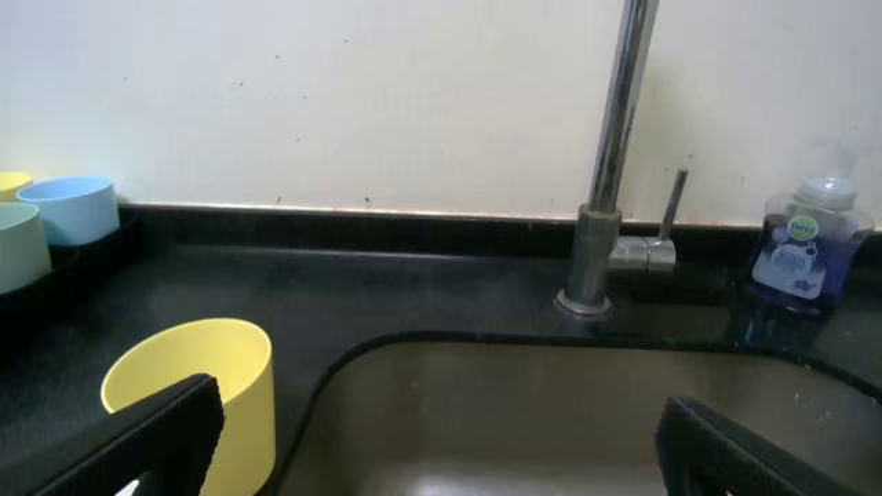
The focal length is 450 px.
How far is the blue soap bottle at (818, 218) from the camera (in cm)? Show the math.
True size ≈ 15.0 cm
Edges: (777, 304), (850, 152)
Size in pixels = √((850 - 777)² + (304 - 152)²) = 169 px
Distance = focal length · true size / size in pixels = 450 · 15.0 / 169 = 39.9 cm
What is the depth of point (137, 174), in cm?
49.4
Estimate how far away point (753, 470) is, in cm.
6.9
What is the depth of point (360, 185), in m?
0.49
